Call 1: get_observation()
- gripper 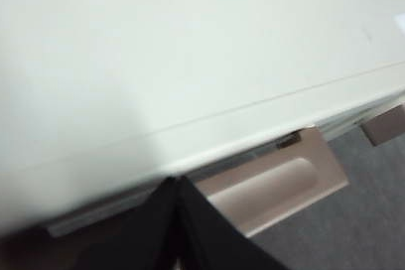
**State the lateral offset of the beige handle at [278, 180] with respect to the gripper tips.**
Right by 0.038 metres.

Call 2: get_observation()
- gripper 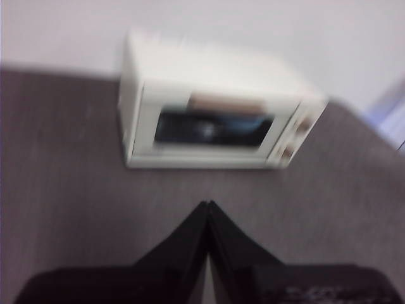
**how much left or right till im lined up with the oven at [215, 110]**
Right by 0.013 metres.

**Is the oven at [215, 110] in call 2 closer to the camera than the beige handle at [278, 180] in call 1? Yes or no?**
No.

